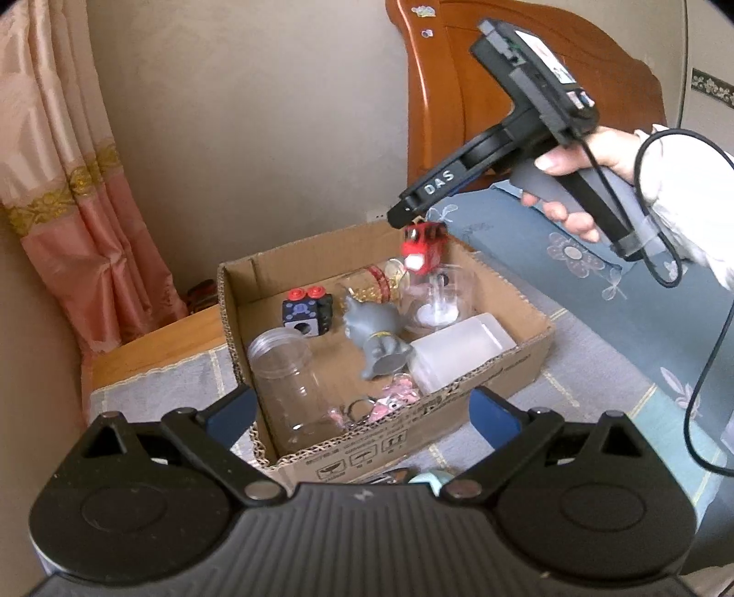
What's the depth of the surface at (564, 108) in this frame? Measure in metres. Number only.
0.128

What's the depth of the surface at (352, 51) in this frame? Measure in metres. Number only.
0.699

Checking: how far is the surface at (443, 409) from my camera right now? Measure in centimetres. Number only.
23.1

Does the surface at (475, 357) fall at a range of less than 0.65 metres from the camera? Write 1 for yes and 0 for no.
1

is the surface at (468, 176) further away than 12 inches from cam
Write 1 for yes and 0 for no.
0

